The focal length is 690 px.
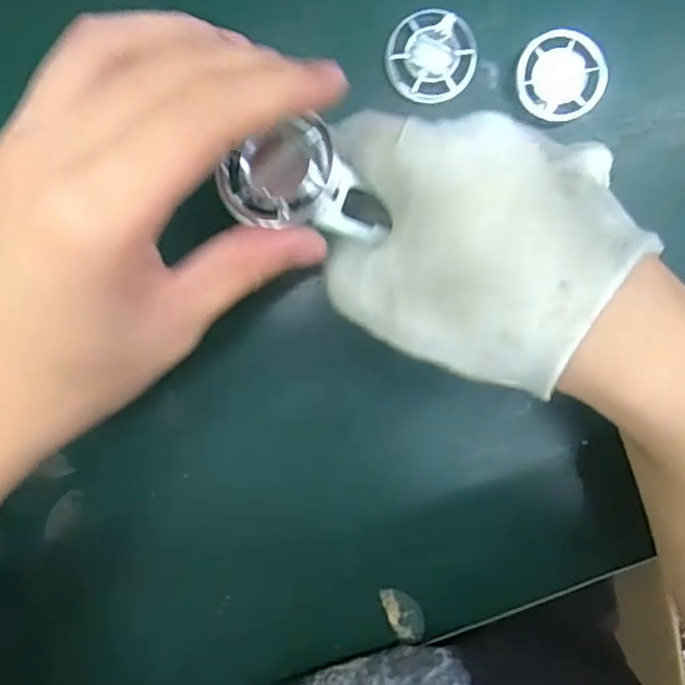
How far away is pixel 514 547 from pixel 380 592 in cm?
6.9

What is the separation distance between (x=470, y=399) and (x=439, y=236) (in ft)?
0.463

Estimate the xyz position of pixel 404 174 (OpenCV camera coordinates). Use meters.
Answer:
(0.019, -0.053, 0.219)

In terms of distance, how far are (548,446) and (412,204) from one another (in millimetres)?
157

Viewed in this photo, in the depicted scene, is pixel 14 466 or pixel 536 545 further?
pixel 536 545

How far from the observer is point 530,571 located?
33.5cm

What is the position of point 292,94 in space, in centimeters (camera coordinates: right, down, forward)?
(-1.3, -6.6, 18.4)

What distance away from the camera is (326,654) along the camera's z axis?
0.348 meters

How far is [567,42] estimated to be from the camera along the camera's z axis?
0.310 m

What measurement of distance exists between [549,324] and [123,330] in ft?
0.410

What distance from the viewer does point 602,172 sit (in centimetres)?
24.1

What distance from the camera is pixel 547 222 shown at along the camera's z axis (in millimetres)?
212

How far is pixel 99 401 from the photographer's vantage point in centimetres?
20.2

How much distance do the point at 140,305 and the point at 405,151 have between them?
3.76 inches

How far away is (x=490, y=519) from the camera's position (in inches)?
13.04

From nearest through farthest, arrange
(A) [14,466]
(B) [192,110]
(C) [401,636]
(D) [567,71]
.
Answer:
(B) [192,110] < (A) [14,466] < (D) [567,71] < (C) [401,636]

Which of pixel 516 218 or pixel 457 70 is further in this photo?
pixel 457 70

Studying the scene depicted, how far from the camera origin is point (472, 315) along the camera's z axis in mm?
217

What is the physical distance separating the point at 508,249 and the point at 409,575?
0.638 feet

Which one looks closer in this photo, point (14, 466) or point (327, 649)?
point (14, 466)

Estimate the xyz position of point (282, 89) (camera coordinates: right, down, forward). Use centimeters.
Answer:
(-1.6, -6.7, 18.4)

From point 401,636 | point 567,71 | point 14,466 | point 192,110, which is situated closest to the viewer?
point 192,110

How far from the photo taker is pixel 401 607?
34.4cm
